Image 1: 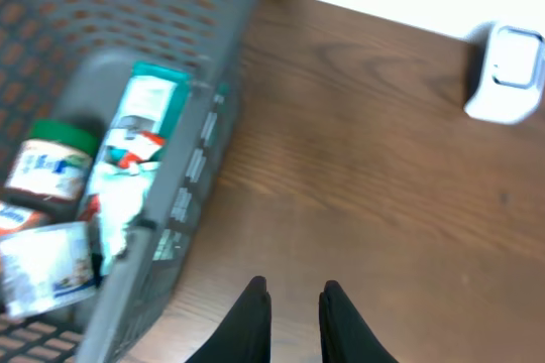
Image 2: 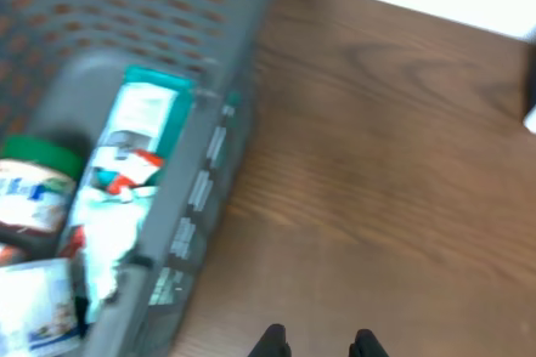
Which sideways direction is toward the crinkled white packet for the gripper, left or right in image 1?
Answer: left
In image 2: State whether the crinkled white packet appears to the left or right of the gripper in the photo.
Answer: left
